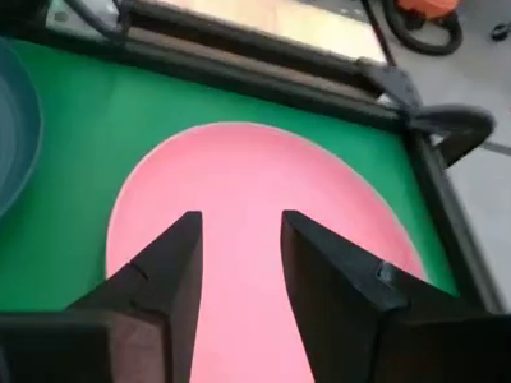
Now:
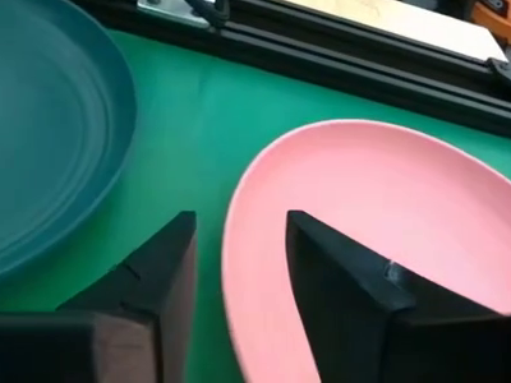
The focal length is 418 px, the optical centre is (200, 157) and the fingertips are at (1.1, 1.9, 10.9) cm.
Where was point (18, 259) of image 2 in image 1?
out of view
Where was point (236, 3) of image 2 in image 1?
[142, 13]
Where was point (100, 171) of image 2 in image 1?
[11, 178]
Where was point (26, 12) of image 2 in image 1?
out of view
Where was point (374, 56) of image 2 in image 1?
[263, 57]
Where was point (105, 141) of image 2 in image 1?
[15, 150]
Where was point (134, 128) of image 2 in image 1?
[39, 141]
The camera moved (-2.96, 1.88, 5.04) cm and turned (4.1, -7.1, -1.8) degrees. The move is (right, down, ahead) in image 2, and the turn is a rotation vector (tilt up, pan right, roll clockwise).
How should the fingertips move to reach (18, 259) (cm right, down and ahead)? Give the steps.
Match in image 1: out of view, so can't triangulate
Estimated depth ≈ 14.9 cm
Right of the camera = (x - centre x) · depth / focal length = (18 - 200) · 14.9 / 418 = -6.5 cm
Down from the camera = (y - centre y) · depth / focal length = (259 - 157) · 14.9 / 418 = 3.6 cm
Offset = (right, down, depth) - fingertips = (-6.5, 3.6, 14.9) - (1.1, 1.9, 10.9) = (-7.6, 1.7, 4.0) cm
Between the fingers? no
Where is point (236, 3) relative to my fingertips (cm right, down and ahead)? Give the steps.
Match in image 1: (142, 13)
Lens distortion: small
Without the rotation = (142, 13) rotated by (-4.1, 7.1, 1.8) degrees = (199, 46)
Parallax in y = 46 - 3 = 43 px
Pixels from centre = 46 - 157 = -111 px
Depth = (focal length · move down - pixels from centre · move ahead) / parallax = (418 · 1.88 - (-111) · 5.04) / 43 = (785.84 - (-559.44)) / 43 = 1345.28 / 43 = 31.3 cm
Right of the camera ≈ 2.8 cm
Down from the camera ≈ -11.6 cm
Offset = (right, down, depth) - fingertips = (2.8, -11.6, 31.3) - (1.1, 1.9, 10.9) = (1.7, -13.5, 20.4) cm
Between the fingers? no
